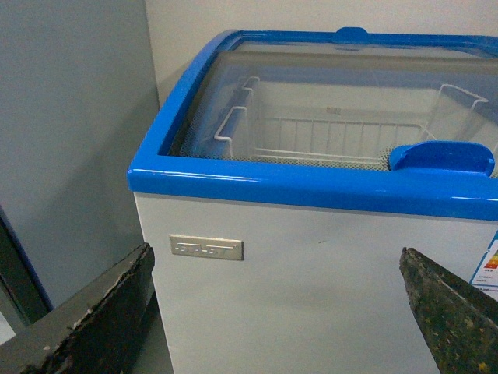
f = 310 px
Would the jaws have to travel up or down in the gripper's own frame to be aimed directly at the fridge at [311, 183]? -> down
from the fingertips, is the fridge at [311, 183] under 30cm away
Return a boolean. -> true
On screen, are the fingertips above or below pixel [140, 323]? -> above
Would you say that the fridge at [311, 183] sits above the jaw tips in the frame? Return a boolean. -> true
